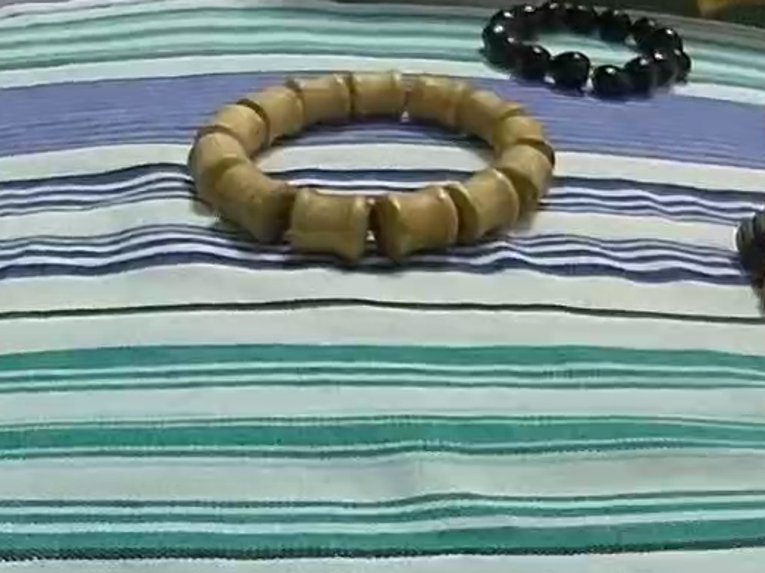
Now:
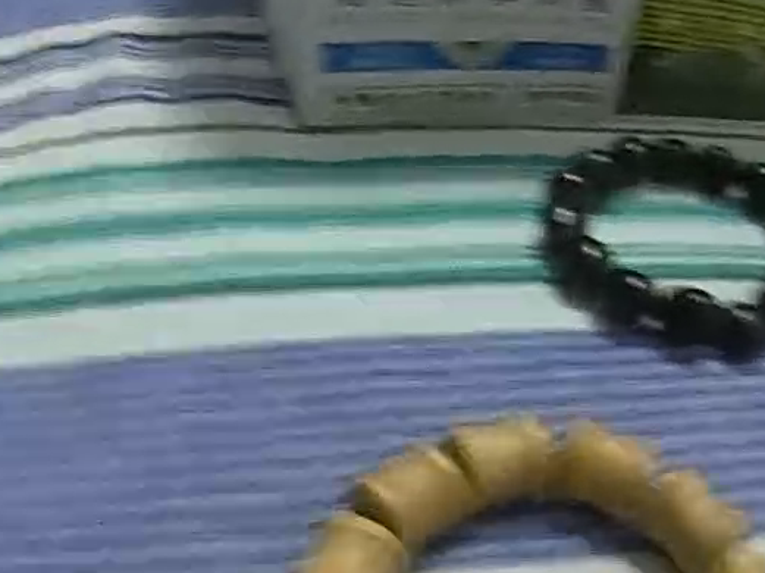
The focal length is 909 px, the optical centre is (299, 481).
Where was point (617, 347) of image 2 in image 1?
[521, 85]
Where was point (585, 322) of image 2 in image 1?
[505, 76]
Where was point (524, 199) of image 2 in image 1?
[478, 31]
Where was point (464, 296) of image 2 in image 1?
[426, 61]
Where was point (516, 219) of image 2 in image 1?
[472, 39]
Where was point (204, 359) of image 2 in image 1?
[263, 74]
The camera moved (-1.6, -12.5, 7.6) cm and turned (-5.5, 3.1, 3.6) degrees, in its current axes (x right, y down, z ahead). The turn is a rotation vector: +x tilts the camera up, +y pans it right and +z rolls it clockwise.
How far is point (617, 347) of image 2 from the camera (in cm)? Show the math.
In image 1: (521, 85)
Lens distortion: too large to triangulate
Depth: about 17.1 cm
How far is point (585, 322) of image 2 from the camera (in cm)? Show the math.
In image 1: (505, 76)
Lens distortion: too large to triangulate
Depth: about 17.5 cm
